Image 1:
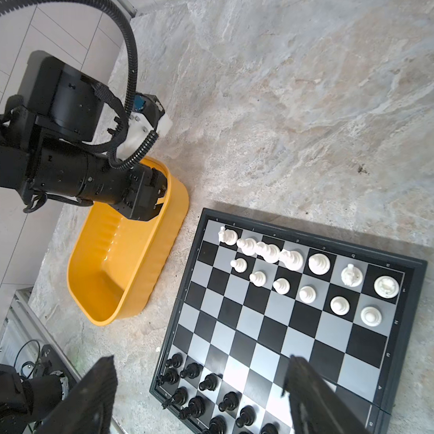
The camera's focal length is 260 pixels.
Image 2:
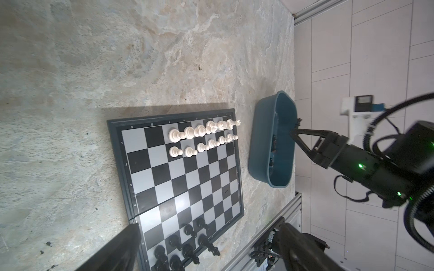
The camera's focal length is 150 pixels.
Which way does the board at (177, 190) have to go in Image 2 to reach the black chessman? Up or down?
down
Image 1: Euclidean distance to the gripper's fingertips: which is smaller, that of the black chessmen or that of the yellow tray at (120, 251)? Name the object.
the black chessmen
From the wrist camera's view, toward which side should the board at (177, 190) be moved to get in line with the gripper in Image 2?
right
